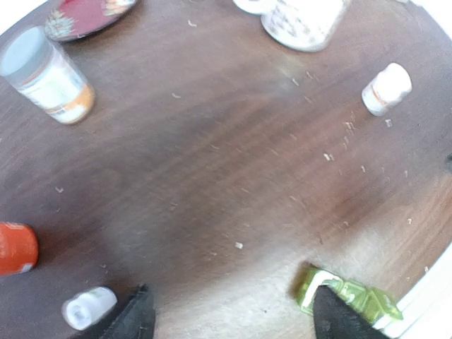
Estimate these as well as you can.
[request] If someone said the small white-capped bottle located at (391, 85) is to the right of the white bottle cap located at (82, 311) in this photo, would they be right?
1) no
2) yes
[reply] 2
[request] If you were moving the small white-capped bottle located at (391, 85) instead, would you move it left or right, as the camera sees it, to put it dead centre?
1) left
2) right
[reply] 1
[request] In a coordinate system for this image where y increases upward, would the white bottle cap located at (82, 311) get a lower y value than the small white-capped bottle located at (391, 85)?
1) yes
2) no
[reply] 1
